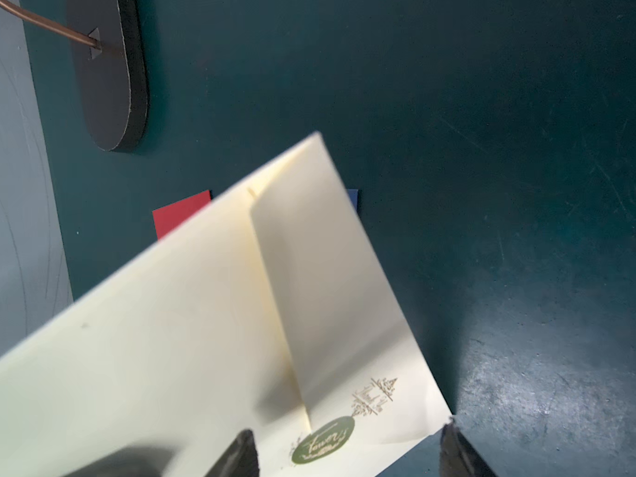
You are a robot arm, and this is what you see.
If your eyes travel down the frame, which of the envelope or the round green seal is the final one they meet?
the round green seal
Suppose the wrist-camera picture is spun 180 degrees. Of the round green seal or the envelope, which ends up closer to the image's bottom?
the envelope
